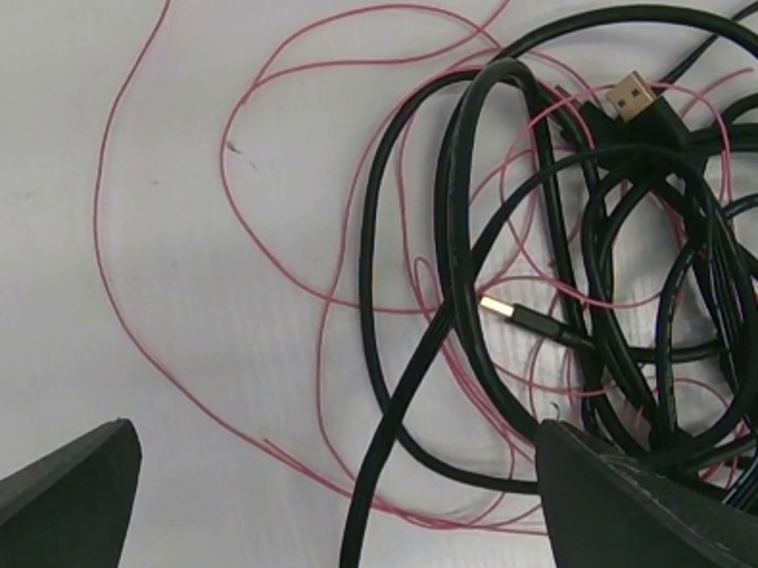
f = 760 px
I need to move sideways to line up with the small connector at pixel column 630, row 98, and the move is 9.8 centimeters right.
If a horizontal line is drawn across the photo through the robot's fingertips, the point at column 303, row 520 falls below it.
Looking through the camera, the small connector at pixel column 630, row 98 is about 25.1 centimeters away.
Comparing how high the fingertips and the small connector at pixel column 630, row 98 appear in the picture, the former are lower.
